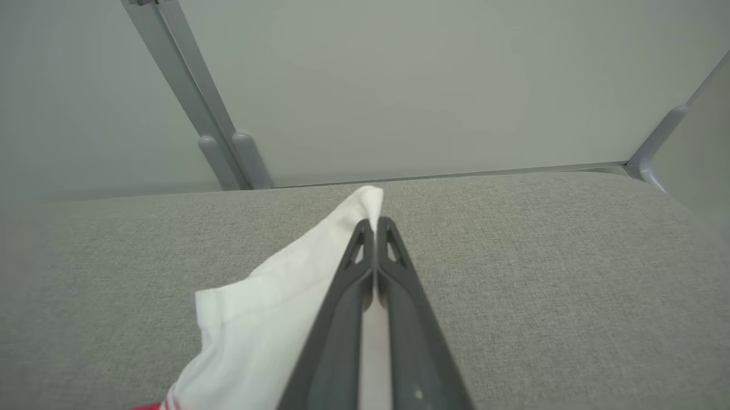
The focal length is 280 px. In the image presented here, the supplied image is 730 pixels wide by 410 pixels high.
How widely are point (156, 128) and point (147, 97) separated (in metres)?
0.07

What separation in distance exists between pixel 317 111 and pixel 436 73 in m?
0.22

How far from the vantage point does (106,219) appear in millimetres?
264

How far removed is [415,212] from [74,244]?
0.30 metres

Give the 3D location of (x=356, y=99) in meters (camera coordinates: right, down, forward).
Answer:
(-0.014, -0.192, 0.512)

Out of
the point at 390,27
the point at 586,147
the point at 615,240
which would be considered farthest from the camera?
the point at 586,147

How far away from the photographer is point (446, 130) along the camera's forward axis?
0.58 metres

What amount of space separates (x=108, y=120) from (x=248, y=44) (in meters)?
0.32

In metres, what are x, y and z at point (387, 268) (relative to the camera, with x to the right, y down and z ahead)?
(0.007, 0.018, 0.080)

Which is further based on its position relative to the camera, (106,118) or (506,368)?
(106,118)

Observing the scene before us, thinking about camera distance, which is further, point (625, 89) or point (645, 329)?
point (625, 89)

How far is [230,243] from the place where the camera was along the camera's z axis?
0.765ft

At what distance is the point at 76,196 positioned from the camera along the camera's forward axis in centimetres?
62.9

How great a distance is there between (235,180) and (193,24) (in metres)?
0.31

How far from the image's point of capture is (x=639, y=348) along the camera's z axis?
6.74 inches

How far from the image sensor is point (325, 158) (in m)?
0.61

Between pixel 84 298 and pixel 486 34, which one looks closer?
pixel 84 298

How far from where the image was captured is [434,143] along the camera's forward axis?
0.60 m

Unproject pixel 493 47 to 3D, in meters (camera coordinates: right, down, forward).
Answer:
(0.214, -0.262, 0.460)

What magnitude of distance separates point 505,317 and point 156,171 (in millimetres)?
704

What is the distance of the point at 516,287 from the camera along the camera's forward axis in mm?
200

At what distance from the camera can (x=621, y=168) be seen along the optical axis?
712mm

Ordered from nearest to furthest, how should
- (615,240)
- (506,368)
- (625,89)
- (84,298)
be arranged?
(506,368) < (84,298) < (615,240) < (625,89)
